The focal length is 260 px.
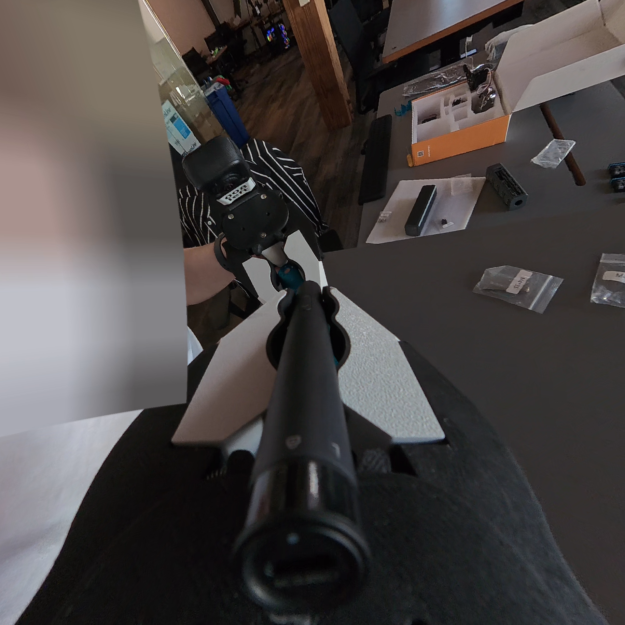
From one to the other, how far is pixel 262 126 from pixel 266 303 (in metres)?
5.114

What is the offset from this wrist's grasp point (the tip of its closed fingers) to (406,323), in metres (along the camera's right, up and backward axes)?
(0.107, -0.026, -0.141)

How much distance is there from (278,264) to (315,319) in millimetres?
212

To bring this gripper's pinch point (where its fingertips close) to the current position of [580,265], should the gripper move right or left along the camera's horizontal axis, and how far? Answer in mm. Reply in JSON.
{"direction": "right", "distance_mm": 259}

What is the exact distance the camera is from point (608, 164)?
681 mm

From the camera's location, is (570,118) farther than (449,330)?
Yes

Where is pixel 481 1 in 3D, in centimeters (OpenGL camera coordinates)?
(90.4, 166.3, -140.2)

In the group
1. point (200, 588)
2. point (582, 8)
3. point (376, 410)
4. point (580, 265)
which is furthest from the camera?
point (582, 8)

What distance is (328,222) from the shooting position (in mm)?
2151

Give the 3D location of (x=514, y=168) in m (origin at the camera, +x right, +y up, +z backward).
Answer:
(0.614, 0.439, -0.798)

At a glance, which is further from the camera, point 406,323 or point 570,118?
point 570,118

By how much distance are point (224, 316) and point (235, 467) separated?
1.115m

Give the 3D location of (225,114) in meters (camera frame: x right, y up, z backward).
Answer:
(-1.141, 2.591, -3.424)

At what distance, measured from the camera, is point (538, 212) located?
2.258 feet

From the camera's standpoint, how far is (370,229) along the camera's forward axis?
909 millimetres

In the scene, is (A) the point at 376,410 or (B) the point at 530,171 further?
(B) the point at 530,171

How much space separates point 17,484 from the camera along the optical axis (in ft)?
0.585

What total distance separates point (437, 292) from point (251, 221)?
22.0cm

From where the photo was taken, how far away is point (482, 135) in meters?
0.864

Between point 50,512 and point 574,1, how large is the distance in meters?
4.589

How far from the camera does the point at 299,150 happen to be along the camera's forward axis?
3.159 metres

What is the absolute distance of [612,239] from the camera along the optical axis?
252 millimetres

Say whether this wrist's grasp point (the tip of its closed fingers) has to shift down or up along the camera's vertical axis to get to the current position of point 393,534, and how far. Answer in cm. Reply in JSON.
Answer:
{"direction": "down", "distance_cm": 5.1}

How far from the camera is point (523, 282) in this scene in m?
0.260

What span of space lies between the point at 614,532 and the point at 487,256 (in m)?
0.240

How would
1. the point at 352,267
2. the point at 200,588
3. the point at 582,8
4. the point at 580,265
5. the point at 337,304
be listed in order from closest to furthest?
the point at 200,588
the point at 337,304
the point at 580,265
the point at 352,267
the point at 582,8

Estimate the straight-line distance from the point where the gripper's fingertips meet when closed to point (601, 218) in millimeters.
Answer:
326
